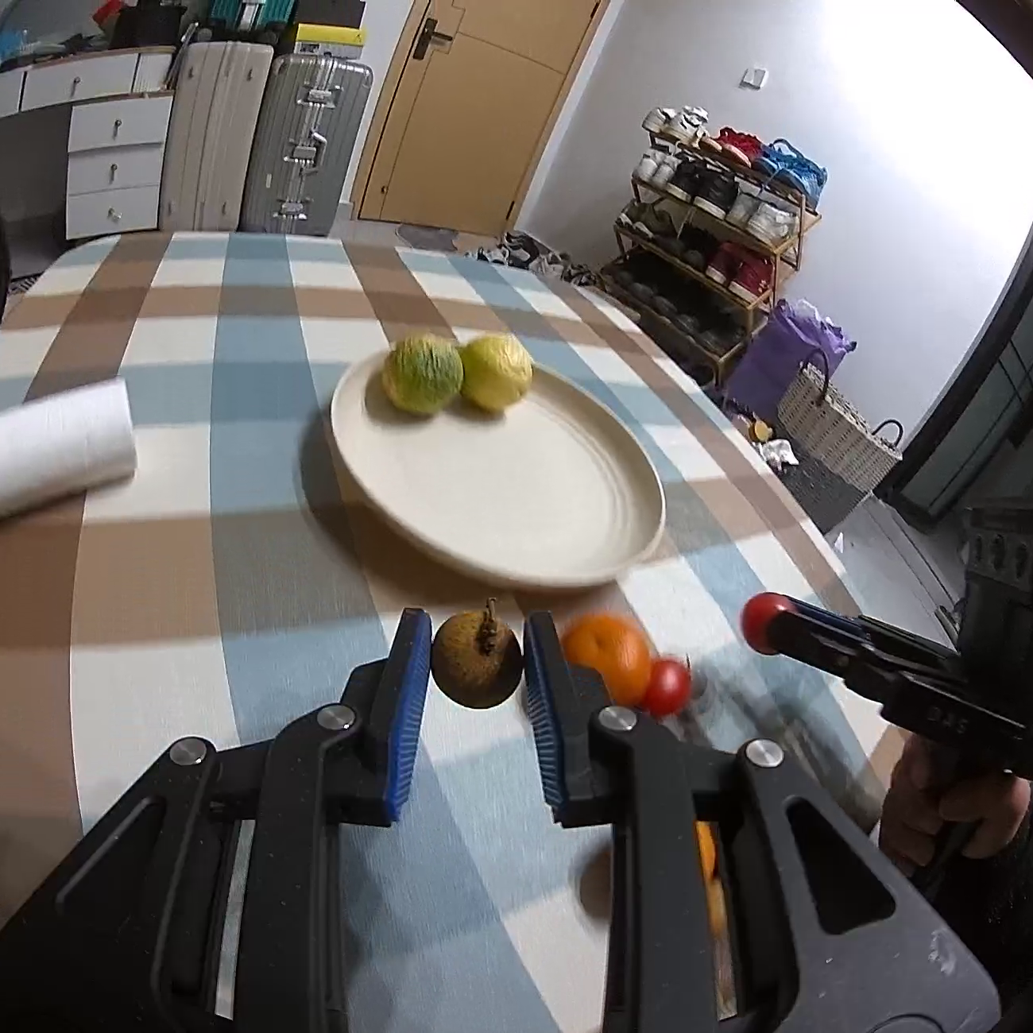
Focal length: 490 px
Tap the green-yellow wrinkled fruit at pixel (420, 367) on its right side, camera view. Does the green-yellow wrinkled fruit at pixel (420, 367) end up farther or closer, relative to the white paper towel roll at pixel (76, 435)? closer
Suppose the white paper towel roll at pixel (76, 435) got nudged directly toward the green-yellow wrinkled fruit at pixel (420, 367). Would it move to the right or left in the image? right
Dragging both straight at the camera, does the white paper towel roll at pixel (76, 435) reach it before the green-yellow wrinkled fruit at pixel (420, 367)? yes
